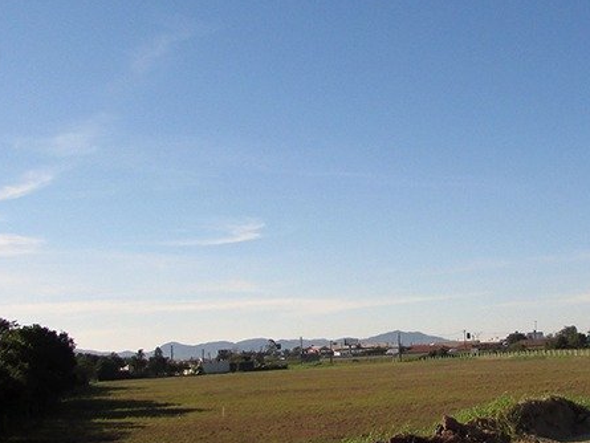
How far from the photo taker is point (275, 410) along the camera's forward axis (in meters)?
53.1

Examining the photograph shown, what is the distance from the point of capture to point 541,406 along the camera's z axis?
27225mm

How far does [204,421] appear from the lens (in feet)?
163

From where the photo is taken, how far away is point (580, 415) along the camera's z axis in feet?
90.8

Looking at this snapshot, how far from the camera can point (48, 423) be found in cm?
5847

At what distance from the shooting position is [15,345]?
6111 centimetres

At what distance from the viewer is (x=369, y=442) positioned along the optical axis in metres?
26.1

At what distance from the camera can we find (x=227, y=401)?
68889 mm
